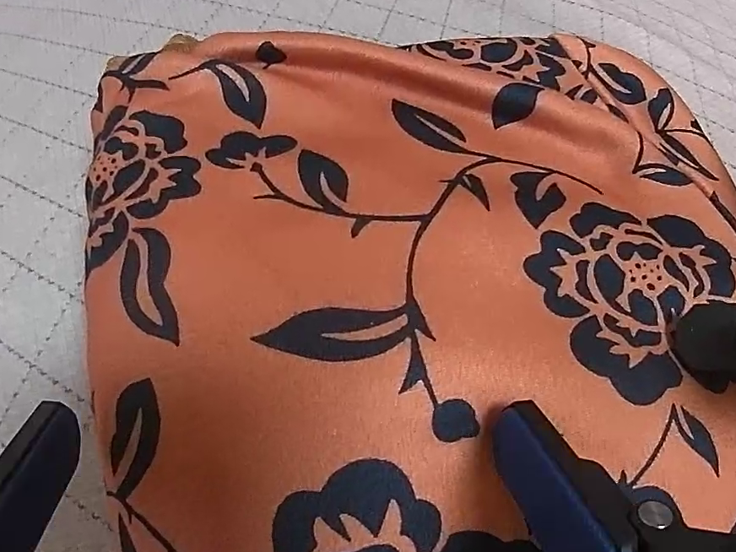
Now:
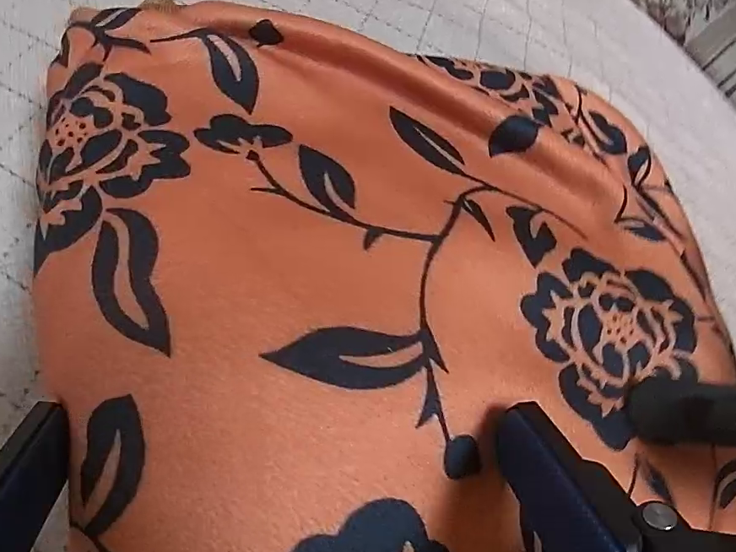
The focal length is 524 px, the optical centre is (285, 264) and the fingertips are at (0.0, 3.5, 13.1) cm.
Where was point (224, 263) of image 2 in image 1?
[222, 259]
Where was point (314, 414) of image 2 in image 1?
[299, 386]
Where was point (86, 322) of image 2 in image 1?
[116, 323]
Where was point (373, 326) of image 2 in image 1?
[357, 304]
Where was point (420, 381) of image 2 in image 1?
[404, 351]
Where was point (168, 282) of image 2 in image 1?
[178, 284]
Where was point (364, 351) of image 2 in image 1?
[347, 327]
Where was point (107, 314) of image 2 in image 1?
[131, 316]
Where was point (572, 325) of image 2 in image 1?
[588, 278]
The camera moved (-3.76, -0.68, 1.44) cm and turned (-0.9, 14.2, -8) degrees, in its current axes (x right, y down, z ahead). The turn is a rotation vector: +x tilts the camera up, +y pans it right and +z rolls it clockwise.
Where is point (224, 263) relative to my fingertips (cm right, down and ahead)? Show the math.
Match in image 1: (222, 259)
Lens distortion: small
With the camera's turn undone = (222, 259) rotated by (0.9, -14.2, 8) degrees = (86, 231)
Parallax in x = 86 - 224 = -138 px
Pixels from centre = 86 - 285 = -199 px
Depth = (focal length * move right - pixels from centre * move ahead) / parallax = (524 * (-3.76) - (-199) * 1.44) / (-138) = (-1970.24 - (-286.56)) / (-138) = -1683.68 / (-138) = 12.2 cm
Right of the camera = (x - centre x) * depth / focal length = (224 - 285) * 12.2 / 524 = -1.4 cm
Down from the camera = (y - centre y) * depth / focal length = (263 - 264) * 12.2 / 524 = 0.0 cm
Offset = (right, down, depth) - fingertips = (-1.4, 0.0, 12.2) - (0.0, 3.5, 13.1) = (-1.4, -3.5, -0.9) cm
Is that point where the fingertips would close? no
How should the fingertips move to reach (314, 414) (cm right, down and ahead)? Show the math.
Match in image 1: (299, 386)
Lens distortion: small
With the camera's turn undone = (299, 386) rotated by (0.9, -14.2, 8) degrees = (151, 372)
Parallax in x = 151 - 314 = -163 px
Pixels from centre = 151 - 285 = -134 px
Depth = (focal length * move right - pixels from centre * move ahead) / parallax = (524 * (-3.76) - (-134) * 1.44) / (-163) = (-1970.24 - (-192.96)) / (-163) = -1777.28 / (-163) = 10.9 cm
Right of the camera = (x - centre x) * depth / focal length = (314 - 285) * 10.9 / 524 = 0.6 cm
Down from the camera = (y - centre y) * depth / focal length = (414 - 264) * 10.9 / 524 = 3.1 cm
Offset = (right, down, depth) - fingertips = (0.6, 3.1, 10.9) - (0.0, 3.5, 13.1) = (0.6, -0.4, -2.2) cm
Is that point where the fingertips would close? yes
